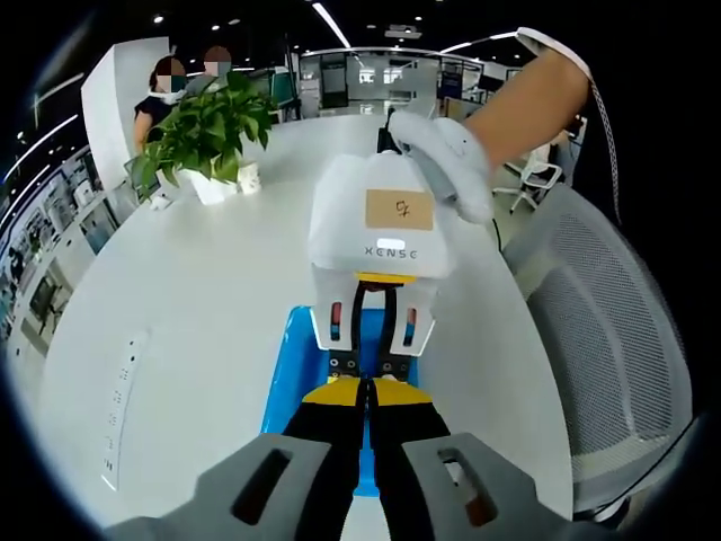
From where the picture was taken, pixel (337, 165) is about 10.2cm away.
The actual distance between pixel (297, 186) and the container @ (288, 378) is close to 46.4cm.
Of the two, pixel (400, 346) and the container @ (288, 378), the farther is the container @ (288, 378).
Of pixel (183, 312) and pixel (430, 77), the one in front from the camera's view is pixel (183, 312).
For pixel (278, 283) versus pixel (297, 186), closer to the camera is pixel (278, 283).
The range from the camera to pixel (291, 284) is 31.6cm.
